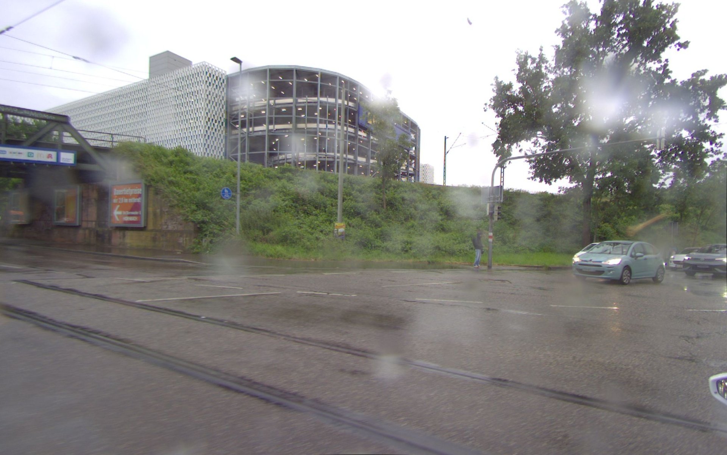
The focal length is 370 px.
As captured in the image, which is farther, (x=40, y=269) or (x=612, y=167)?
(x=612, y=167)

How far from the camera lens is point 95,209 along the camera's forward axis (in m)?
26.2

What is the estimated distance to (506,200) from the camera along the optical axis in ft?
126

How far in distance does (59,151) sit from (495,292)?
29101 millimetres

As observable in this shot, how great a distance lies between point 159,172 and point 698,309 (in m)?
25.3

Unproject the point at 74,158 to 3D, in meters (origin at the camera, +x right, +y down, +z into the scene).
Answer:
(-19.78, -4.65, 25.28)

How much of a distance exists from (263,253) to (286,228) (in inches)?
83.4

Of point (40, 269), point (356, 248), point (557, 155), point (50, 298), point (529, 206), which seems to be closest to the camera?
point (50, 298)

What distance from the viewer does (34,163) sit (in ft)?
80.9

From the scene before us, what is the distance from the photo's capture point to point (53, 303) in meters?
6.85

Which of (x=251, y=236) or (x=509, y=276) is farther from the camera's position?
(x=251, y=236)

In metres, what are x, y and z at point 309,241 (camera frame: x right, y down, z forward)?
(-3.05, 0.58, 20.24)

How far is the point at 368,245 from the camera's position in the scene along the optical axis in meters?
20.9

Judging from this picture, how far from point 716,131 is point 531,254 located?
19216mm

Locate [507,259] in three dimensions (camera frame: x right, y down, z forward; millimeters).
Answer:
(8116, 1617, 21445)

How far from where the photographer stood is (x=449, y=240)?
2380cm

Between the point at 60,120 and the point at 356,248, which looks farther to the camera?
the point at 60,120

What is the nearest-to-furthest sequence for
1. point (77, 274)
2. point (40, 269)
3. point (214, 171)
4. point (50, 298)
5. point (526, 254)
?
point (50, 298) < point (77, 274) < point (40, 269) < point (526, 254) < point (214, 171)

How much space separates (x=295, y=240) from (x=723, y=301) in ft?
54.8

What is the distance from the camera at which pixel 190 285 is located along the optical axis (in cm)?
932

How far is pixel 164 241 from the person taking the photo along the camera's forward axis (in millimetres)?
22056

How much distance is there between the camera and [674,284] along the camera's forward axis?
39.2ft

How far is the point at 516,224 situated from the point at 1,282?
33.3 metres
